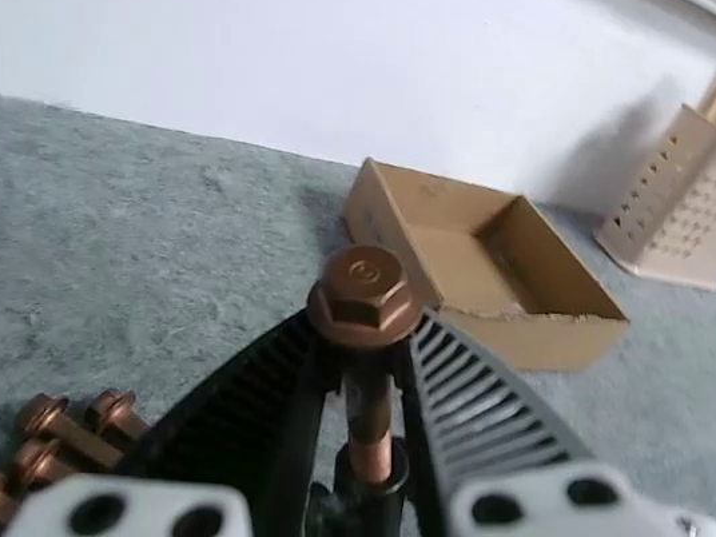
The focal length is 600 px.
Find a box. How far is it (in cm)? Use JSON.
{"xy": [482, 255], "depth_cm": 51.2}
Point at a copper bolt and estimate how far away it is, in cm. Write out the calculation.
Pixel: (43, 416)
Edge pixels: (24, 407), (110, 444)
Apparent size = √((110 − 24)² + (444 − 407)²) = 94 px
Actual size ≈ 3.4 cm
Distance = focal length × actual size / apparent size = 600 × 3.4 / 94 = 21.7 cm
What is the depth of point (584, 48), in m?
0.58
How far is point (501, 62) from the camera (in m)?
0.56
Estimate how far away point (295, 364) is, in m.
0.11
